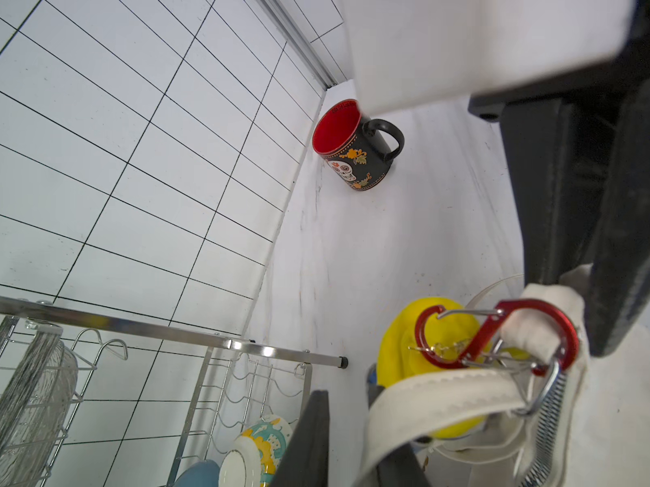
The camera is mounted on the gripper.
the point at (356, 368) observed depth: 0.38 m
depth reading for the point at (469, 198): 0.37 m
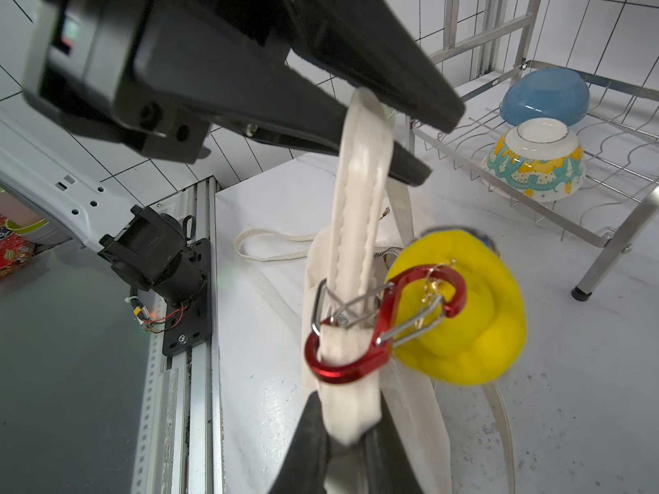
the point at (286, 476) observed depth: 0.06 m
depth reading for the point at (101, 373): 0.42 m
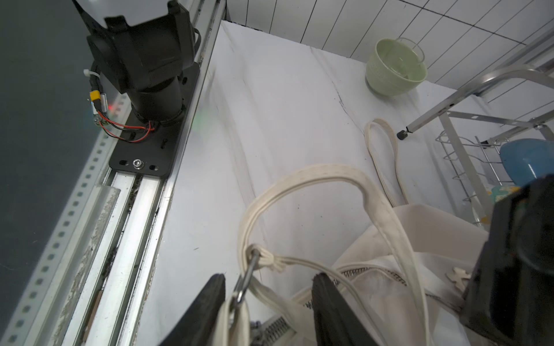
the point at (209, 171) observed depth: 0.27 m
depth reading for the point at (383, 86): 0.39 m
